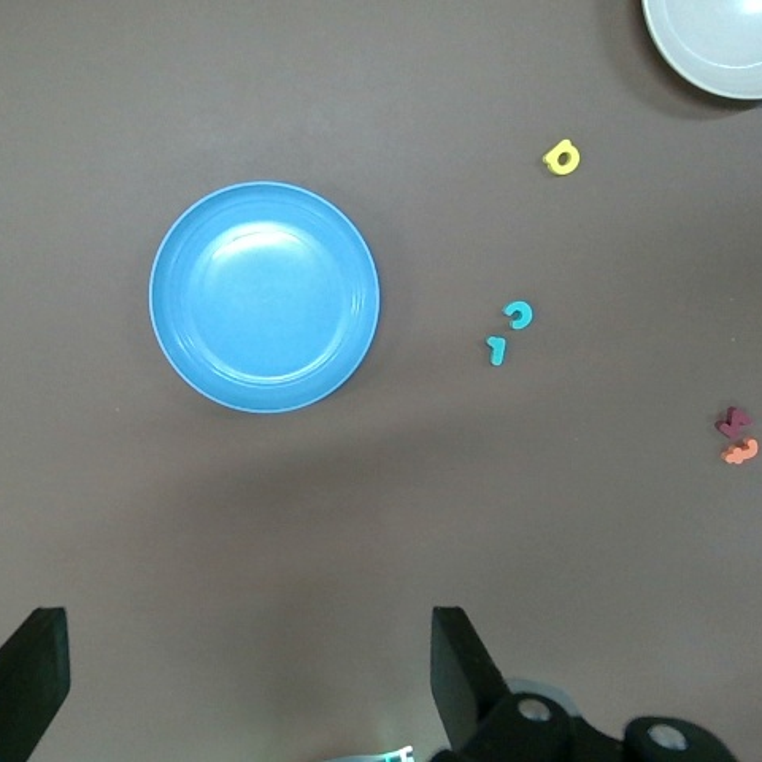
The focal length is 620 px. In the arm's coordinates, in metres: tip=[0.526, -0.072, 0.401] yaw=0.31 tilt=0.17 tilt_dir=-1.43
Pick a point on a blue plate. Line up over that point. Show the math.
Blue plate: pixel (265, 297)
Spot straight below the gripper: (291, 343)
Offset right in the image ≈ -0.022 m
Offset up in the image ≈ 0.041 m
Image right, in the arm's axes = (cos(yaw), sin(yaw)) = (cos(0.31), sin(0.31)) = (0.952, 0.305)
Image up, in the arm's axes = (-sin(yaw), cos(yaw)) = (-0.305, 0.952)
Move = offset right · image right + offset up · image up = -0.022 · (0.952, 0.305) + 0.041 · (-0.305, 0.952) = (-0.033, 0.032) m
Target = tip + move = (0.526, -0.072) + (-0.033, 0.032) = (0.493, -0.040) m
Distance to move = √((-0.033)² + 0.032²) = 0.046 m
Lined up already (within 0.02 m)? 0.046 ≥ 0.02, so no
